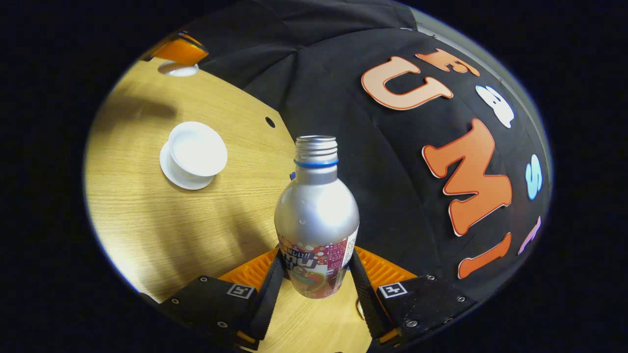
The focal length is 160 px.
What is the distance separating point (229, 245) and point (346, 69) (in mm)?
616

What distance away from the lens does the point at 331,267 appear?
0.099m

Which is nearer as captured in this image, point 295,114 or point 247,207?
point 247,207

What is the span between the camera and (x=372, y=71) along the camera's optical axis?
369mm

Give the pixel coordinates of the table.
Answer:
(147, 215)

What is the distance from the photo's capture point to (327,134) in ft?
1.448

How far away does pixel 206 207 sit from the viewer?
6.51 inches

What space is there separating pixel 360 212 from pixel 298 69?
1.939ft

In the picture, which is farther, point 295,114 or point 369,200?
point 295,114

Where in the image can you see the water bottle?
(316, 206)

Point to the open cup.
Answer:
(196, 149)

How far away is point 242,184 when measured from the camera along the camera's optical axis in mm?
244

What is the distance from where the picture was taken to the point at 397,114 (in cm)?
34.0

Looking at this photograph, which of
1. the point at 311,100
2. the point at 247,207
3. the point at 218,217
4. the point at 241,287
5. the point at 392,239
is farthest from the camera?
the point at 311,100

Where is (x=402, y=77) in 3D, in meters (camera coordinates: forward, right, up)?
(0.328, 0.270, 0.366)

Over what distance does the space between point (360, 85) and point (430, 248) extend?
0.584 meters

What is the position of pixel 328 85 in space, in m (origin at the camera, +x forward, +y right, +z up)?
(0.450, 0.047, 0.377)

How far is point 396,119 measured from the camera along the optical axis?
1.125 feet

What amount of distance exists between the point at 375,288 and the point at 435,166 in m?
0.361

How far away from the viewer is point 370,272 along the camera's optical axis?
0.090 meters
